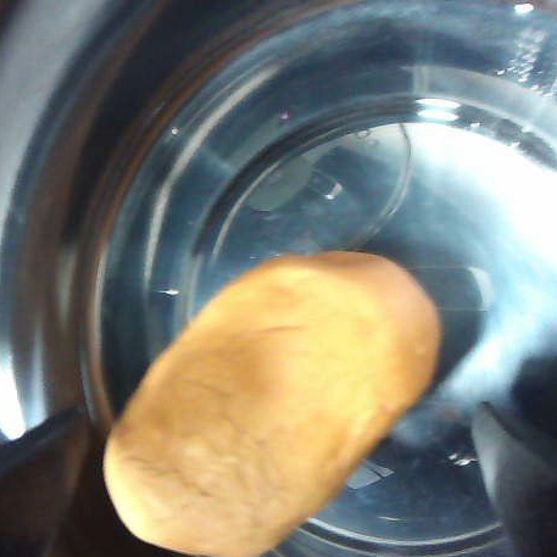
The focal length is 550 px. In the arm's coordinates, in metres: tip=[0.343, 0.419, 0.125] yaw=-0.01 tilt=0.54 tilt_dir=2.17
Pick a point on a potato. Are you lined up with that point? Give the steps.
Potato: pixel (269, 404)
Spot straight below the gripper: (283, 422)
Gap right in the image ≈ 0.003 m
Gap up in the image ≈ 0.007 m
Image right, in the arm's axes = (cos(yaw), sin(yaw)) = (cos(-0.01), sin(-0.01)) = (1.000, -0.010)
Image up, in the arm's axes = (-sin(yaw), cos(yaw)) = (0.010, 1.000)
Move = gap right · image right + gap up · image up = 0.003 · (1.000, -0.010) + 0.007 · (0.010, 1.000) = (0.003, 0.007) m
Goal = tip + move = (0.343, 0.419) + (0.003, 0.007) = (0.346, 0.426) m
Distance to move = √(0.003² + 0.007²) = 0.008 m
Lined up (within 0.02 m)? 0.008 < 0.02, so yes
